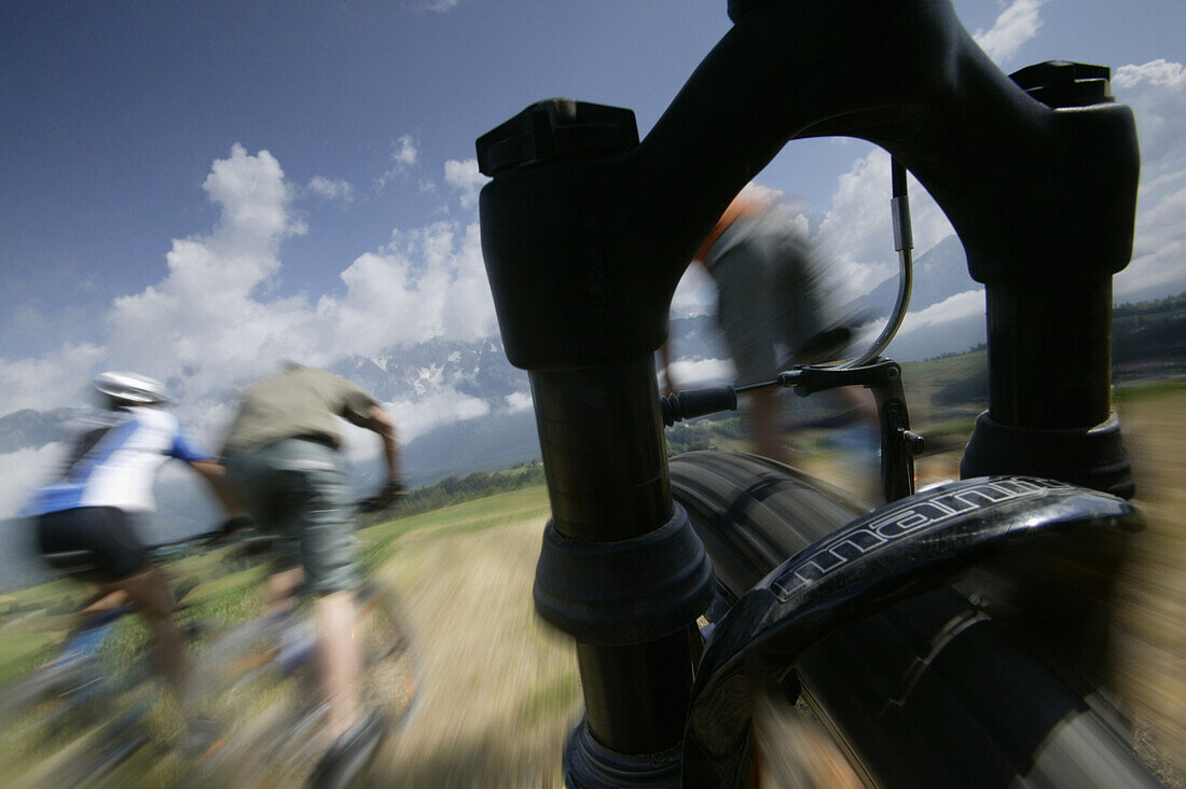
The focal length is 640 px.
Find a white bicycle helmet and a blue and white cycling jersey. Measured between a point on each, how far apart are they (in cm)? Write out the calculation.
White bicycle helmet: at (130, 389), depth ≈ 245.9 cm
Blue and white cycling jersey: at (118, 460), depth ≈ 239.8 cm
Offset across the image ≈ 26.7 cm
Depth offset = 245.9 − 239.8 = 6.1 cm
Straight-line distance = √(offset across the image² + depth offset²) = √(26.7² + 6.1²) = 27.4 cm
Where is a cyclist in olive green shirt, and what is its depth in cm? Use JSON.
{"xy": [312, 514], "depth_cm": 218.8}
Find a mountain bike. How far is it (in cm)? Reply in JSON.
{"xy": [287, 688], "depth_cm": 202.2}
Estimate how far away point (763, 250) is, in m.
2.548
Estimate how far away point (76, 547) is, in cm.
225.1
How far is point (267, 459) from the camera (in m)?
2.160
